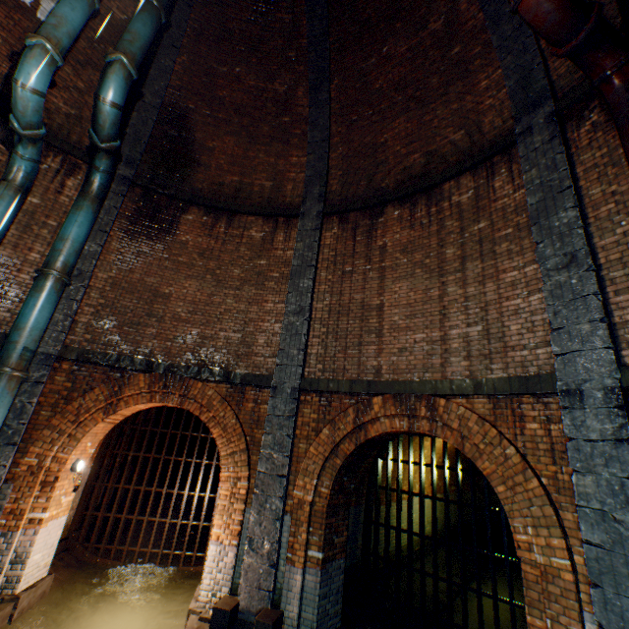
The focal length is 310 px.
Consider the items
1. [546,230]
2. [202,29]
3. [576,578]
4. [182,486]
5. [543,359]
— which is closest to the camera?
[576,578]

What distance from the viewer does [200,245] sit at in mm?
8945

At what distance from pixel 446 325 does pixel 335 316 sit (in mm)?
2591

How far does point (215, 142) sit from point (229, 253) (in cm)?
383

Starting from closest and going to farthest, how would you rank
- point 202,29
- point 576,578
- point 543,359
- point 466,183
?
1. point 576,578
2. point 543,359
3. point 466,183
4. point 202,29

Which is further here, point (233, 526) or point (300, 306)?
point (300, 306)

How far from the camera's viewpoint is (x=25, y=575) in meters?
5.92

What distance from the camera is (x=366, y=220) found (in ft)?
27.9

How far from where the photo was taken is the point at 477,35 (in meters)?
7.41

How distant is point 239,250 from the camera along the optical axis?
9.03m

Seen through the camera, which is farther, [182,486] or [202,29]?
[182,486]

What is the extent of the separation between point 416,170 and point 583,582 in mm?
8251

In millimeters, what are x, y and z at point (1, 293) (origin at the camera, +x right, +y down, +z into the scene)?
(-6699, -452, 6730)

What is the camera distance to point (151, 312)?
26.3 feet

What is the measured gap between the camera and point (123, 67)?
669 cm

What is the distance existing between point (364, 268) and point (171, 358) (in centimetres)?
528

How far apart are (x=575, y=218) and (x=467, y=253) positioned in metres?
1.85

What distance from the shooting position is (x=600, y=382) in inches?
159

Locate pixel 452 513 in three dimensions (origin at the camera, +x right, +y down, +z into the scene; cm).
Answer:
(631, 910, 1438)

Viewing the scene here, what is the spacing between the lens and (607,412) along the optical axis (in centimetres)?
389

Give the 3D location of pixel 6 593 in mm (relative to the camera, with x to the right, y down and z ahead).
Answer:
(-5614, 5077, 5730)

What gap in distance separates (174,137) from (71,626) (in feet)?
39.0
